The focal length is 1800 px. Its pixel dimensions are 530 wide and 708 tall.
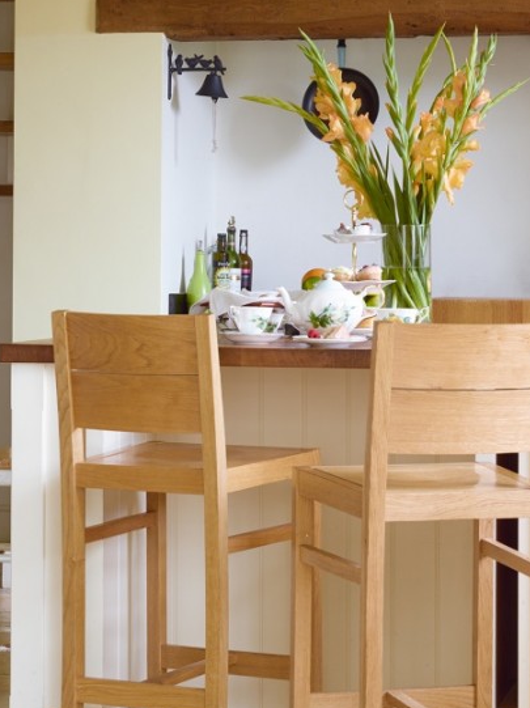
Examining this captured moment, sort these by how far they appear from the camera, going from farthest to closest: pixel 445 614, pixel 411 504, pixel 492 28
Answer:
pixel 492 28
pixel 445 614
pixel 411 504

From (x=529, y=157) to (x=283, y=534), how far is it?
3.13 meters

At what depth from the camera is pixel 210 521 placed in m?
3.61

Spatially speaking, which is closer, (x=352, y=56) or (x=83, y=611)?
(x=83, y=611)

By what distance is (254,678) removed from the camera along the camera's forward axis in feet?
13.6

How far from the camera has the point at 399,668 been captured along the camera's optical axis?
411 centimetres

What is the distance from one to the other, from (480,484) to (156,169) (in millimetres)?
2891

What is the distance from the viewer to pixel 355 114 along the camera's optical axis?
180 inches

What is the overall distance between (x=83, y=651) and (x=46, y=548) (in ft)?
0.97

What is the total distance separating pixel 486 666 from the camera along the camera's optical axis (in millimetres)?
3725

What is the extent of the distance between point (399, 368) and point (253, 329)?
940mm

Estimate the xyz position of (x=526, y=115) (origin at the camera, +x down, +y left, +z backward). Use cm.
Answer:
(-88, -97, -663)

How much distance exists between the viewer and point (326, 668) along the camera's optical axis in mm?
4182

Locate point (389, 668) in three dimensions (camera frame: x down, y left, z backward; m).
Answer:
(0.71, -0.28, -4.12)

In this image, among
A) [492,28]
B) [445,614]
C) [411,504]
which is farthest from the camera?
[492,28]

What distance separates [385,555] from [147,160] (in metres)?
2.58

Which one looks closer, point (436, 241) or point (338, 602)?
point (338, 602)

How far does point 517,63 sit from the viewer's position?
664 cm

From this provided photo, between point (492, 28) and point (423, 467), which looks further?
point (492, 28)

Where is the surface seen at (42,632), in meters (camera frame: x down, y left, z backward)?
(0.61, 0.49, -3.99)

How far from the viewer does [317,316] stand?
4153mm

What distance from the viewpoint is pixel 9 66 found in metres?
6.56

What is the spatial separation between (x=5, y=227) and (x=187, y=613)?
323cm
